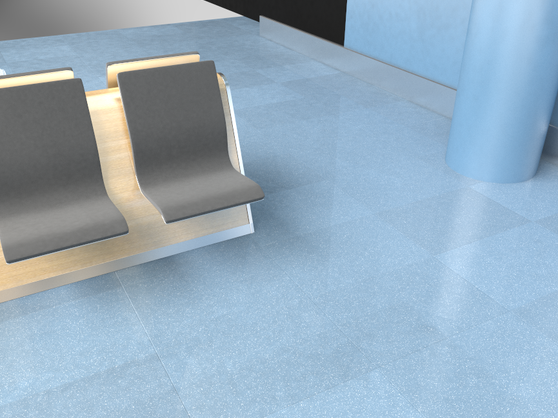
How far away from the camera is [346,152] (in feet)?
13.4

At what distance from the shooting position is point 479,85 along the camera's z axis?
3.49 m

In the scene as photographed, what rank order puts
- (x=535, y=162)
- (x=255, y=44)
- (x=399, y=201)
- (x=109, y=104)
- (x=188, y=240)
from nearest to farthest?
(x=109, y=104) → (x=188, y=240) → (x=399, y=201) → (x=535, y=162) → (x=255, y=44)

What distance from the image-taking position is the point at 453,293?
8.81ft

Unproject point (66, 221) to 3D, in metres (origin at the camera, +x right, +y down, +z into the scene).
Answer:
(-0.90, 0.05, 2.42)

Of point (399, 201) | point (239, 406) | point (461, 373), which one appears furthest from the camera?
point (399, 201)

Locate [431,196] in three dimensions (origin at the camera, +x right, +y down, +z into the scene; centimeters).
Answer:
(93, -8, 352)

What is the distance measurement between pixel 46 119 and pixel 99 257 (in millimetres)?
696

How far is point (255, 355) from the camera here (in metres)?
2.31

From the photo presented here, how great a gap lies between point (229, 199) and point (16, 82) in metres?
1.12

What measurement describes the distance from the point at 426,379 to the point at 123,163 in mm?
1673

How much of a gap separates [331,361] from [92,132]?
1.47 meters

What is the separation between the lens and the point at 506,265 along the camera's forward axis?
114 inches

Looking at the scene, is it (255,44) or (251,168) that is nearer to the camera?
(251,168)

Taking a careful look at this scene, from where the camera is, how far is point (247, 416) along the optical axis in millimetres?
2043

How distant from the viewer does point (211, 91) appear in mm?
2853

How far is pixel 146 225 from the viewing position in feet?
9.33

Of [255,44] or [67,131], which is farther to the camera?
[255,44]

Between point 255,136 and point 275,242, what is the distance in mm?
1474

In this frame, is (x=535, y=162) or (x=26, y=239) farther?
(x=535, y=162)

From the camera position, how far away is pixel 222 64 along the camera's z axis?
6.06 m

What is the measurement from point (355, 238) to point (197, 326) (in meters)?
1.05

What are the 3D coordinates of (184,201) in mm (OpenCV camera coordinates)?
(-427, -32, 2566)
